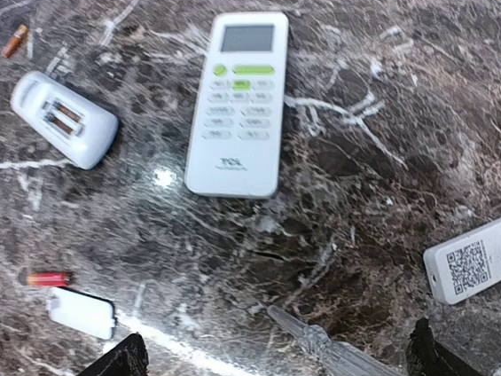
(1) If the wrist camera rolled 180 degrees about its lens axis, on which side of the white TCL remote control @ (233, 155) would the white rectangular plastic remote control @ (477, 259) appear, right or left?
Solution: left
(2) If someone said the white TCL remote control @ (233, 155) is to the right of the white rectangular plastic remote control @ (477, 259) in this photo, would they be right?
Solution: no
